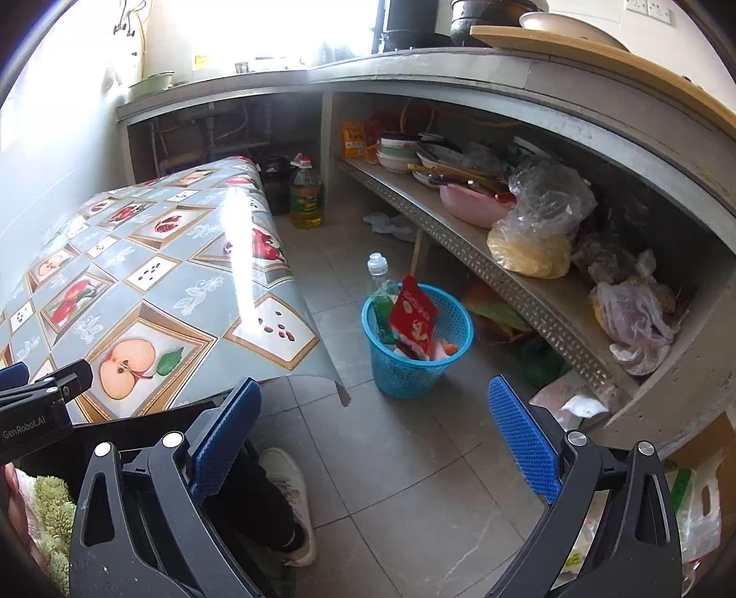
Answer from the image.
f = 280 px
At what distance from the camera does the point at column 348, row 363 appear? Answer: That's 0.74 meters.
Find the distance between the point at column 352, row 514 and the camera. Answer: The point at column 352, row 514 sits about 0.46 meters away.
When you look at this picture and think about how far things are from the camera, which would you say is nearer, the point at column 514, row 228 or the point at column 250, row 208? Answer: The point at column 250, row 208.
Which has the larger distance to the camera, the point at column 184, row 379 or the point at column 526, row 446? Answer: The point at column 184, row 379 is further away.
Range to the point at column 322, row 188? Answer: Approximately 1.19 meters.
